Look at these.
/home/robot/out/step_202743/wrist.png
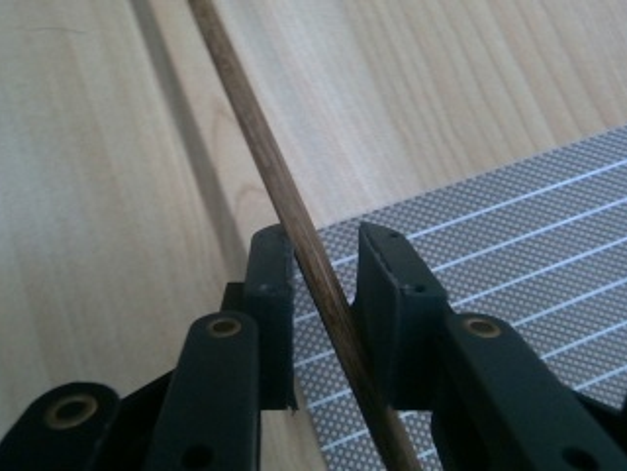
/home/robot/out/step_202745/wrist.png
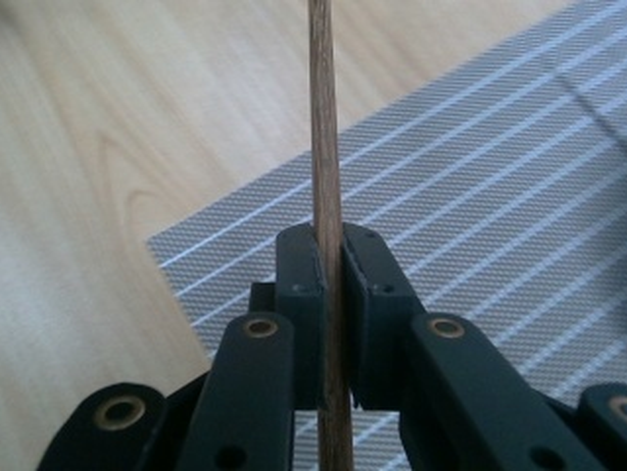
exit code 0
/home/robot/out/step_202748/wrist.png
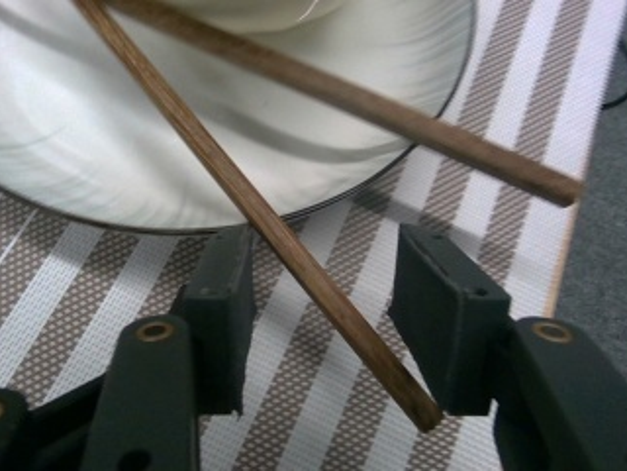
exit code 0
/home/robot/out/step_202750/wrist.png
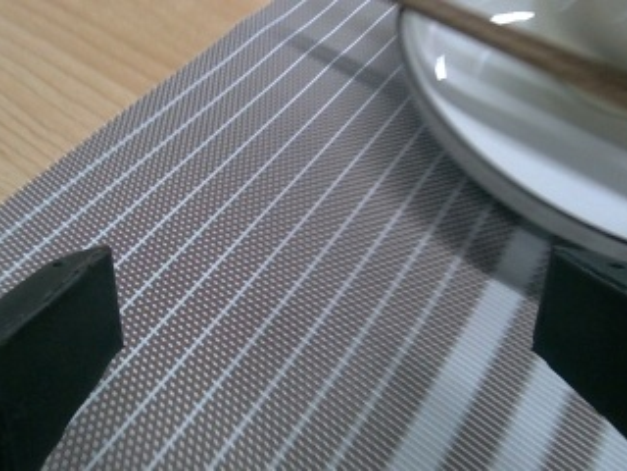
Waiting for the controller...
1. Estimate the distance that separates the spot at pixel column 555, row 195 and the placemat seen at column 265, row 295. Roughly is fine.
distance from the spot at pixel column 555, row 195 to the placemat seen at column 265, row 295 is roughly 109 millimetres
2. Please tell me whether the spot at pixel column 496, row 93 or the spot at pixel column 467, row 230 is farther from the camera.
Out of the spot at pixel column 496, row 93 and the spot at pixel column 467, row 230, the one further from the camera is the spot at pixel column 496, row 93.
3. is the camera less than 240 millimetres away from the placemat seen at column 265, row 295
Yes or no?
Yes
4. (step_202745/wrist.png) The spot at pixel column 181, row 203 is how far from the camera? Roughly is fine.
In camera coordinates, the spot at pixel column 181, row 203 has a depth of 167 millimetres.
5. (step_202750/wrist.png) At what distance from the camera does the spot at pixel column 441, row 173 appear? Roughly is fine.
Seen from the camera, the spot at pixel column 441, row 173 lies at a depth of 168 millimetres.
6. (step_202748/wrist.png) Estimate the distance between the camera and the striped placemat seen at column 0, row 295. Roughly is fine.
The camera sees the striped placemat seen at column 0, row 295 at a depth of 122 millimetres.
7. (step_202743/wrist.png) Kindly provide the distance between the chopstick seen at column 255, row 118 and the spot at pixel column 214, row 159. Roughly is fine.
From the chopstick seen at column 255, row 118 to the spot at pixel column 214, row 159 it is 19 millimetres.
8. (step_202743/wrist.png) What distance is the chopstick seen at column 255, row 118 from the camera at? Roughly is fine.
The z-distance from the camera to the chopstick seen at column 255, row 118 is 138 millimetres.
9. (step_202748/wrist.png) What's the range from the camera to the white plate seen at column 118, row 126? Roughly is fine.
In camera coordinates, the white plate seen at column 118, row 126 has a depth of 134 millimetres.
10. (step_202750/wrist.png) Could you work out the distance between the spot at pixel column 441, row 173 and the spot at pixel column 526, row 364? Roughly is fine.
From the spot at pixel column 441, row 173 to the spot at pixel column 526, row 364 it is 74 millimetres.
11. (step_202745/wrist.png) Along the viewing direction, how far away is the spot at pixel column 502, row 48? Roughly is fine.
The estimated depth of the spot at pixel column 502, row 48 from the camera is 200 millimetres.
